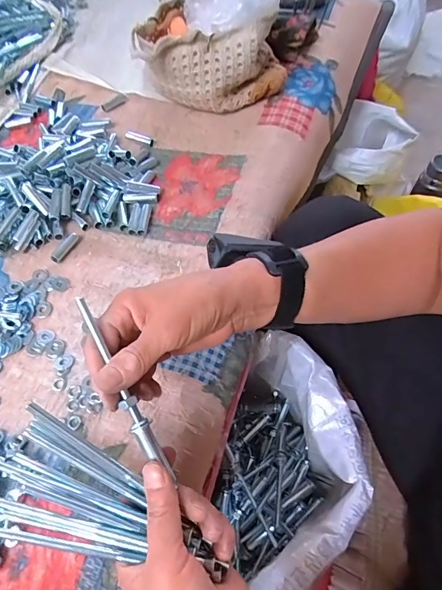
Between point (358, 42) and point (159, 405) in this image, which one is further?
point (358, 42)

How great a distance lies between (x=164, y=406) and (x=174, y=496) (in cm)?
10.7

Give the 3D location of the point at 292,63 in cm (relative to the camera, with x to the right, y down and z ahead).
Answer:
(10.8, -36.4, 66.6)

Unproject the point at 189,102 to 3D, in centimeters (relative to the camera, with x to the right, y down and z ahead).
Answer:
(-5.0, -27.8, 58.9)

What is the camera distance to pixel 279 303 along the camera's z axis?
30.6 centimetres

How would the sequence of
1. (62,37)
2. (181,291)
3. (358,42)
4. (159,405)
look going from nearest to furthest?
(181,291)
(159,405)
(62,37)
(358,42)

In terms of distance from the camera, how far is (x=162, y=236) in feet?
1.519

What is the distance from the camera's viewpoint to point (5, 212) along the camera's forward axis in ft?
1.540

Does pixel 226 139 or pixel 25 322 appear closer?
pixel 25 322

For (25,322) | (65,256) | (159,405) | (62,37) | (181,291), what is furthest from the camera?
(62,37)

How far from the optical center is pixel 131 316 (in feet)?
0.879

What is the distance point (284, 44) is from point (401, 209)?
0.349 metres

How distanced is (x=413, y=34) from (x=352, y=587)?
1442mm

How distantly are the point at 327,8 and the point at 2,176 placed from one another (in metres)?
0.673

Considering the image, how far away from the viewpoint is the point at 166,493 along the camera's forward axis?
0.757 ft

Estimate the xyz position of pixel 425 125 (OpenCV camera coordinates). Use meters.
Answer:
(0.692, -0.573, 1.475)

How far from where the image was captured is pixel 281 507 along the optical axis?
0.444 m

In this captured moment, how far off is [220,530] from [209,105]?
0.543 meters

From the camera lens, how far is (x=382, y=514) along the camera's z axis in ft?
1.519

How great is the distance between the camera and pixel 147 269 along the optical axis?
429 millimetres

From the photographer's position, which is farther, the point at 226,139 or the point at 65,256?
the point at 226,139

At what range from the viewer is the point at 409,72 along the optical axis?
1.662 meters

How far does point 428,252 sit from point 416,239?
0.048 ft
